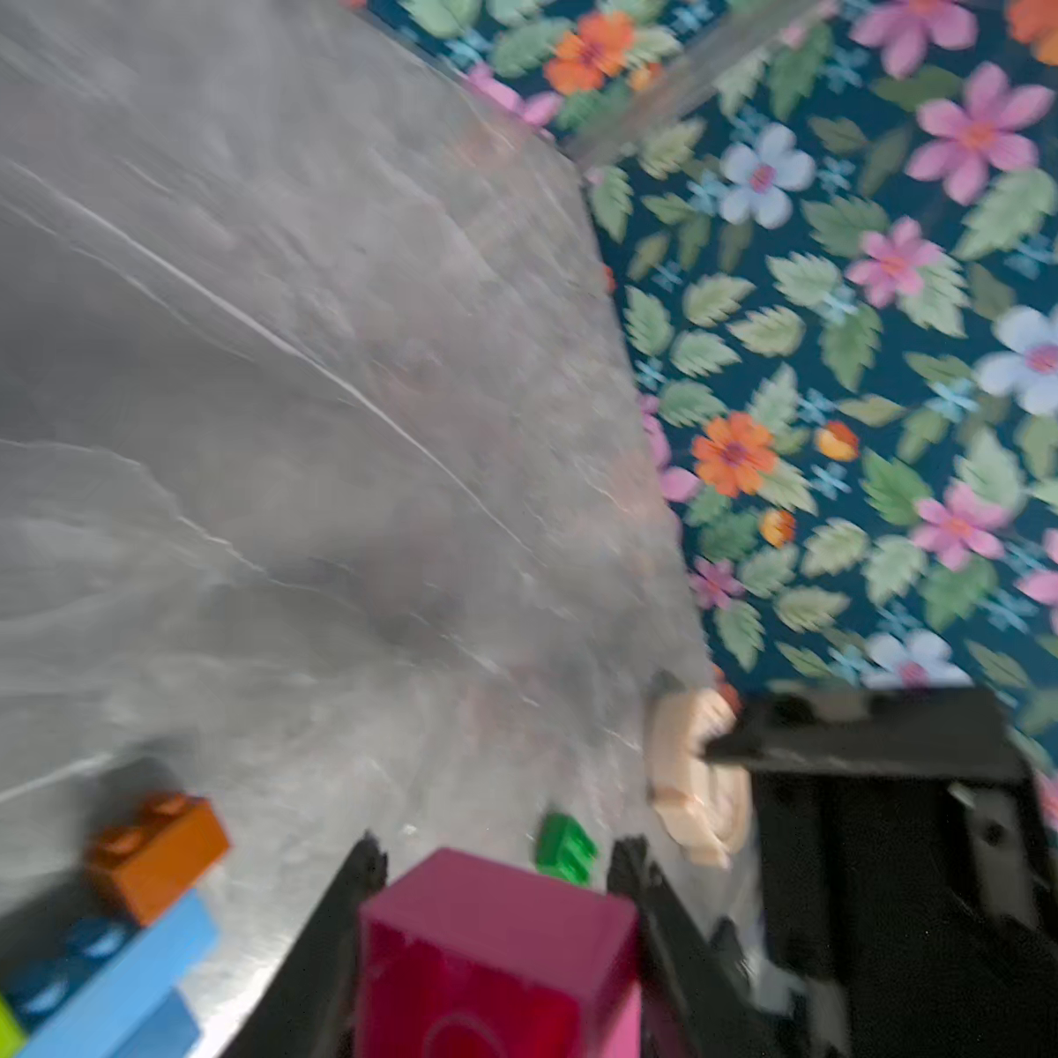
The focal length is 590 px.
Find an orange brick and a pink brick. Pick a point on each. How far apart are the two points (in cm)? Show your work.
Orange brick: at (150, 861), depth ≈ 18.3 cm
Pink brick: at (496, 953), depth ≈ 7.0 cm
Gap across the image ≈ 11.9 cm
Depth gap = 18.3 - 7.0 = 11.3 cm
Straight-line distance = sqrt(gap across the image^2 + depth gap^2) = sqrt(11.9^2 + 11.3^2) = 16.4 cm
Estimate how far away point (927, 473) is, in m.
0.585
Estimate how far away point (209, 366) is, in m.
0.268
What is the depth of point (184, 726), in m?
0.226
